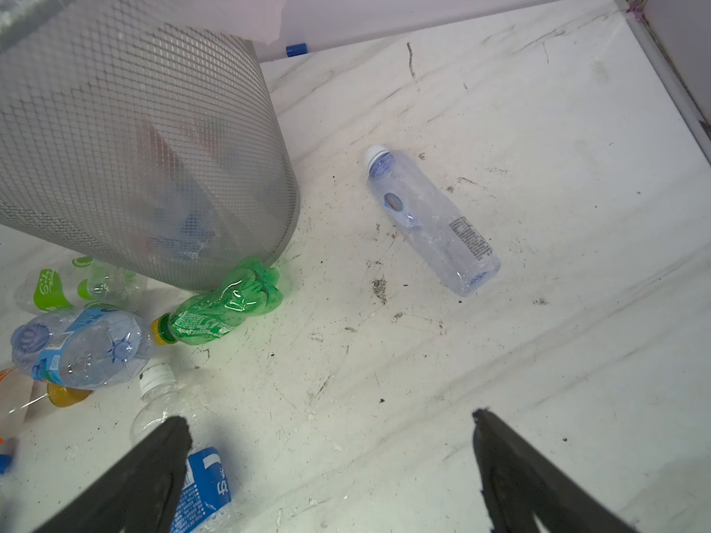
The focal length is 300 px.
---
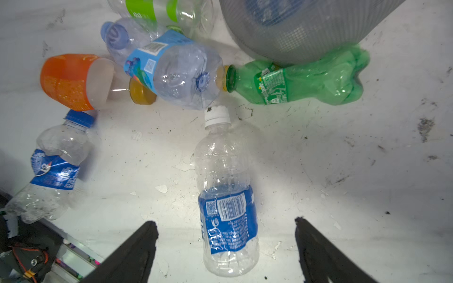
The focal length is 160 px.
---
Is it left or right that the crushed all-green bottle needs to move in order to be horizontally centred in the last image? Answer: left
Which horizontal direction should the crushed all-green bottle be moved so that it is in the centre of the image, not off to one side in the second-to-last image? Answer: right
